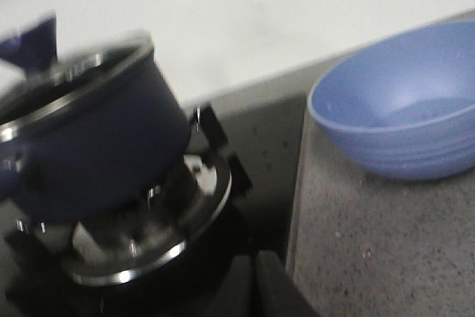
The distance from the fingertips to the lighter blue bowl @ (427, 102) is 287 millimetres.
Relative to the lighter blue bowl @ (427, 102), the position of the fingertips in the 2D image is lower.
